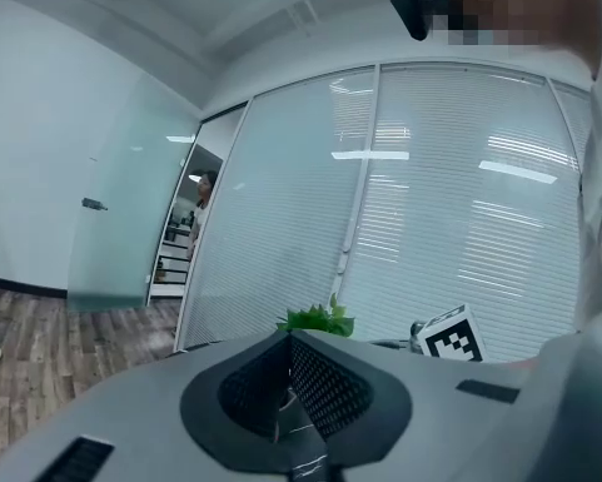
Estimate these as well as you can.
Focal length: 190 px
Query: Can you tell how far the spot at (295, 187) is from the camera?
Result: 102.6 cm from the camera.
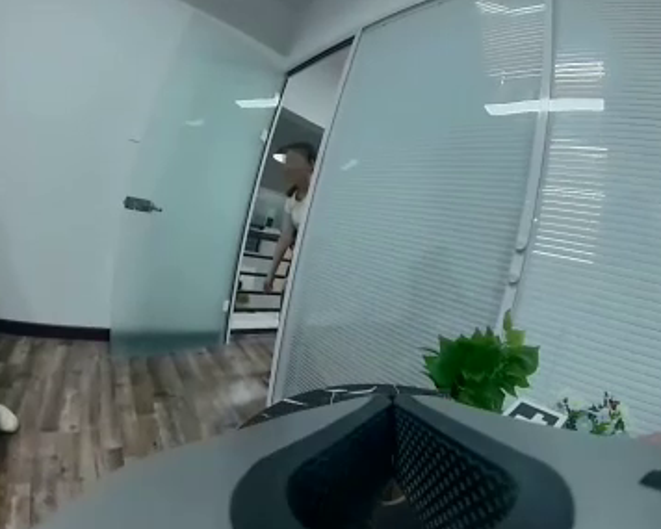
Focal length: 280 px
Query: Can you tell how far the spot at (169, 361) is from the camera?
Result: 194.4 cm from the camera.
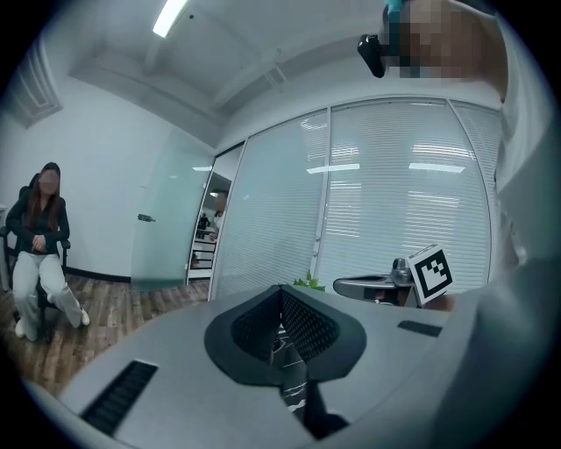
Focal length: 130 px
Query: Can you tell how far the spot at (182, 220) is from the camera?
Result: 184.8 cm from the camera.
